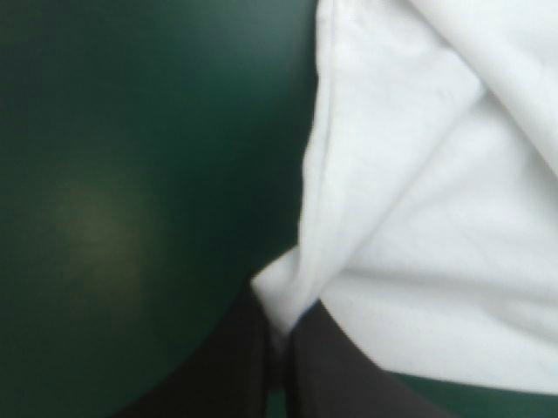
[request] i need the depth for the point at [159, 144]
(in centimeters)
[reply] 14.0 cm
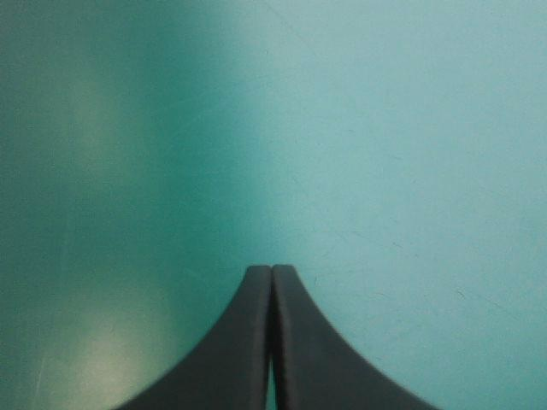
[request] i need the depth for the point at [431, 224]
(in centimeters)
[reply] 34.7 cm
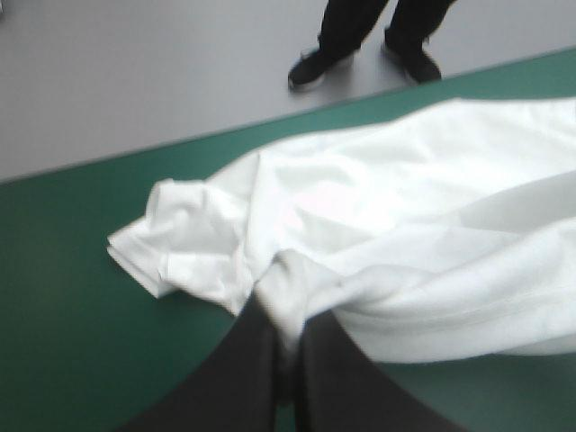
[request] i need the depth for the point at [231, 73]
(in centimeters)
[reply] 155.2 cm
